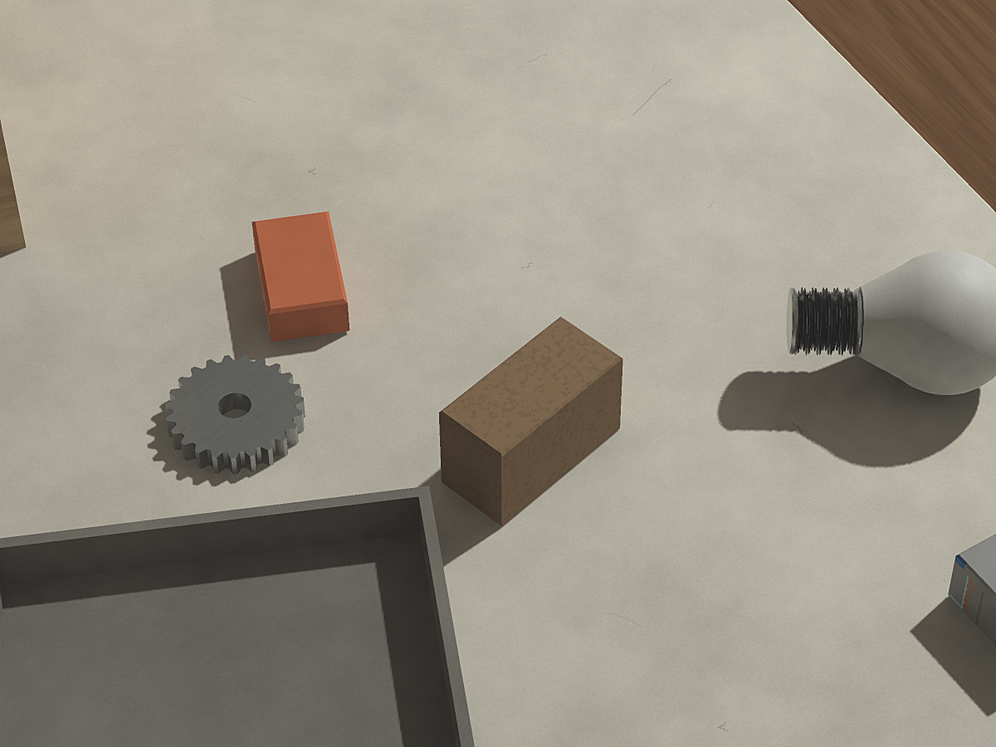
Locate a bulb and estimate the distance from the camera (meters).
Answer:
(909, 322), 0.935 meters

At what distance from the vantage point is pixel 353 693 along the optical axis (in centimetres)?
87.6

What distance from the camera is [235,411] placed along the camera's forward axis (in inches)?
38.00

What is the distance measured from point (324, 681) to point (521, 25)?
35.2cm

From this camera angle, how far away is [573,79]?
1.088 metres

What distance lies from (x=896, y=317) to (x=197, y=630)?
275 mm

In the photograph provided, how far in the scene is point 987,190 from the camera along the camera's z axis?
2.178 meters

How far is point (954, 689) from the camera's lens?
879 millimetres

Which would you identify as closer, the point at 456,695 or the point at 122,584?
the point at 456,695

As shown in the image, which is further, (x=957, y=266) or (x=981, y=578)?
(x=957, y=266)

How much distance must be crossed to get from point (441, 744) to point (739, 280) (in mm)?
245

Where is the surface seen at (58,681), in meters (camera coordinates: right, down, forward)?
(-0.150, 0.105, 0.880)

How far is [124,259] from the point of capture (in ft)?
3.343

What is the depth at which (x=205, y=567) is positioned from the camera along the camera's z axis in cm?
91.2

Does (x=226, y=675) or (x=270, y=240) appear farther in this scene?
(x=270, y=240)

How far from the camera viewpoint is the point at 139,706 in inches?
34.36

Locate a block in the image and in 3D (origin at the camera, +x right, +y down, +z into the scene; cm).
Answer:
(300, 276), at (-7.5, -3.7, 98.7)

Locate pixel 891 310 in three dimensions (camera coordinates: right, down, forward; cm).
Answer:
(14.3, -2.3, 93.9)

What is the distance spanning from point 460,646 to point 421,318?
0.513ft
